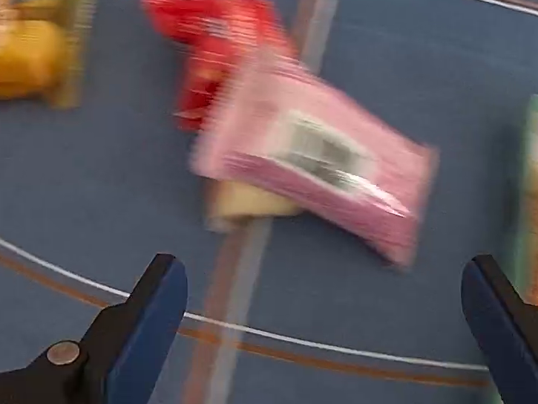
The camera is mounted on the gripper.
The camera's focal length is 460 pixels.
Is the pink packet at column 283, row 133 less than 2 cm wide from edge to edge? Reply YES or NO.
NO
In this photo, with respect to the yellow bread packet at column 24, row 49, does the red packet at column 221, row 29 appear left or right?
right
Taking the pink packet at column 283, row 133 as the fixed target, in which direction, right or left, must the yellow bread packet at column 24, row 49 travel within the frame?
right
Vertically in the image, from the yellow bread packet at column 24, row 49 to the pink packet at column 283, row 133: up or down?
down
